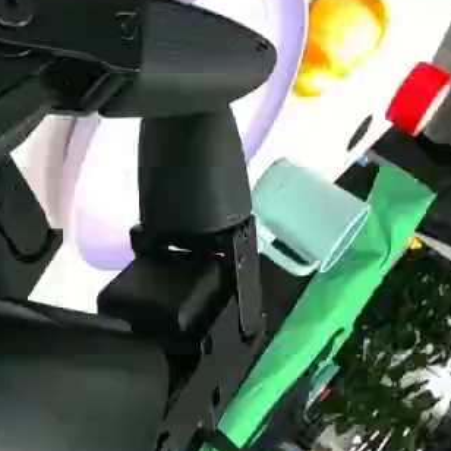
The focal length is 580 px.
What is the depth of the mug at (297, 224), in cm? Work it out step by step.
Actual span ≈ 9.0 cm
Opposite edges: (275, 262), (324, 180)
Span in pixels = √((324 - 275)² + (262 - 180)²) = 96 px
Distance = focal length × actual span / span in pixels = 580 × 9.0 / 96 = 54.4 cm
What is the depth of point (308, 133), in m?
0.580
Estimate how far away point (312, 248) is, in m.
0.523
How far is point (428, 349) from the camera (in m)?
3.918
